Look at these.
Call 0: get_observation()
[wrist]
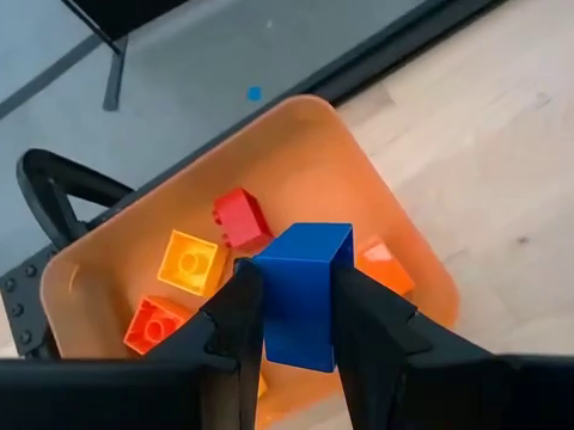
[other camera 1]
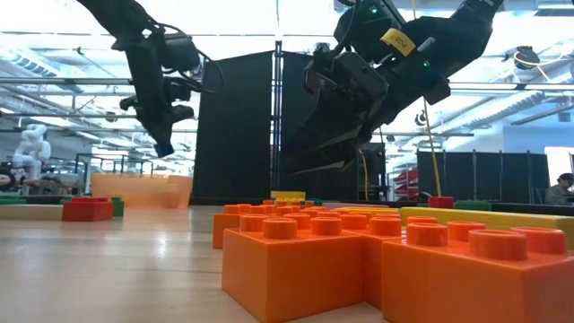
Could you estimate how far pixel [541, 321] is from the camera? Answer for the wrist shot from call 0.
Roughly 20.8 cm.
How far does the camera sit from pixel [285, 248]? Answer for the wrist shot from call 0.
Roughly 10.6 cm.
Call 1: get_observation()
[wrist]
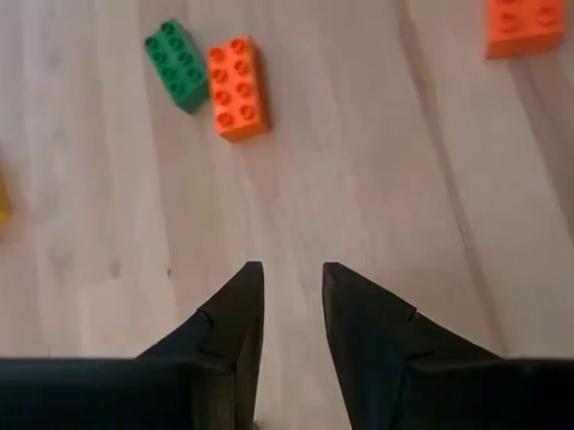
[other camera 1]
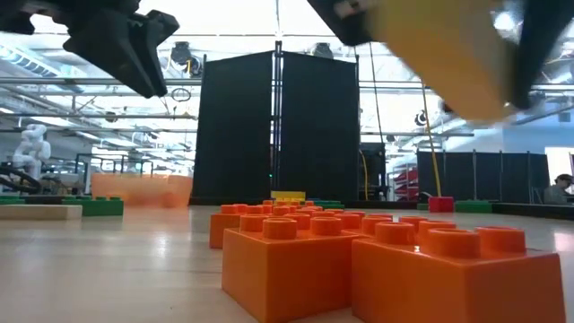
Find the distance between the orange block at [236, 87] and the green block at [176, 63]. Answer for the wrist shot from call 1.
Roughly 5.8 cm.
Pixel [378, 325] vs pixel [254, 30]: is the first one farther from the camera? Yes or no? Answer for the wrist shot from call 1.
No.
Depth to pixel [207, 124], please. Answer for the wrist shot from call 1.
Roughly 27.9 cm.
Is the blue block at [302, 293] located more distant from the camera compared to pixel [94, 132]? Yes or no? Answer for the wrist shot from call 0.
No.
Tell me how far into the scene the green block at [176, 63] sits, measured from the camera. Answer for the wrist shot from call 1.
Roughly 27.3 cm.
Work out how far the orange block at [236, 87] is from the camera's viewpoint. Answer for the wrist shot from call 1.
Roughly 25.0 cm.
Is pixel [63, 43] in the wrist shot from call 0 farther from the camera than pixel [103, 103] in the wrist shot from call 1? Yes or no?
Yes.
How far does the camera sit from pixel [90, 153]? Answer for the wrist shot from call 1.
Roughly 31.4 cm.
